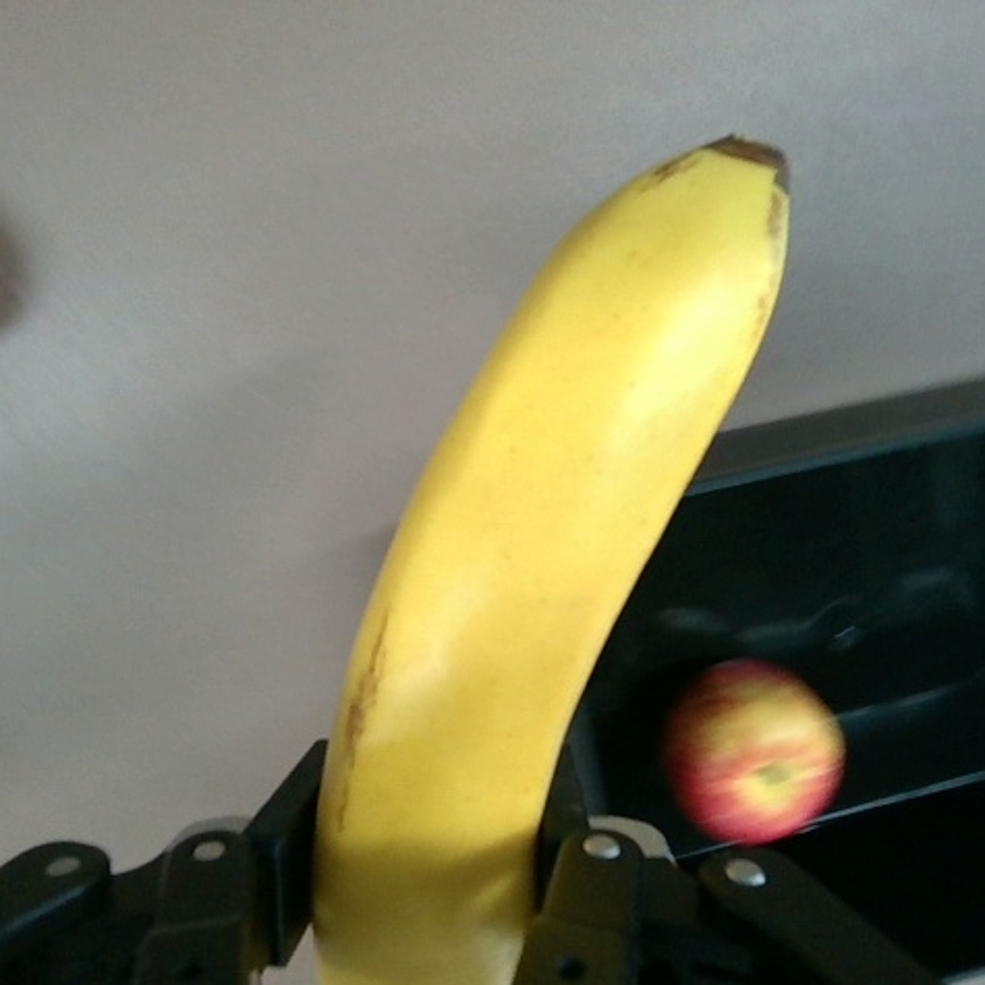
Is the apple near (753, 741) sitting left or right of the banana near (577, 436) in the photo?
right

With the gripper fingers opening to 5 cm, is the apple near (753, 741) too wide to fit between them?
Yes.

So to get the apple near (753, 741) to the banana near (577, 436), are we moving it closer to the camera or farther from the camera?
closer

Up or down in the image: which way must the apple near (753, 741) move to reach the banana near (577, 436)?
up

